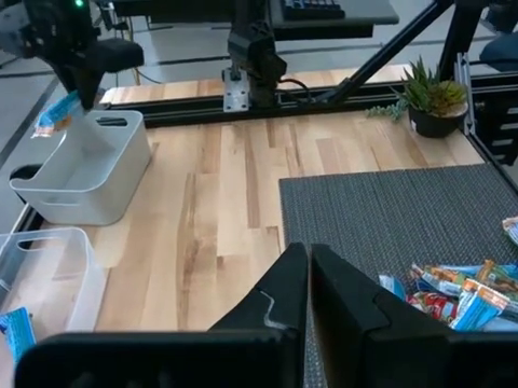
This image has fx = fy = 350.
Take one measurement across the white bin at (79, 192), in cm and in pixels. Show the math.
True size ~ 20.4 cm
Opposite edges: (45, 219), (143, 124)
Size in the image = sqrt((143 - 45)**2 + (219 - 124)**2) = 136 px
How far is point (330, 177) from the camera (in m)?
0.575
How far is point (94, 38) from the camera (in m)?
0.426
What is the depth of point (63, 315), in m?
0.426
